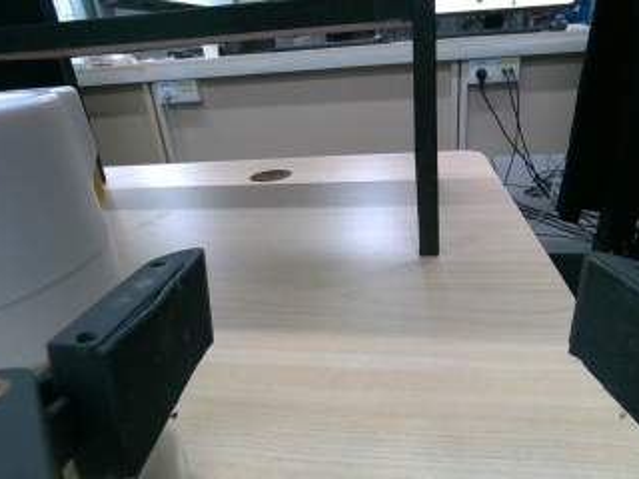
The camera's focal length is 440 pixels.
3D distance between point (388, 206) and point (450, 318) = 217 millimeters
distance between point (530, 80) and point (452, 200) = 1187 millimeters
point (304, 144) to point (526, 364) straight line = 1412 millimeters
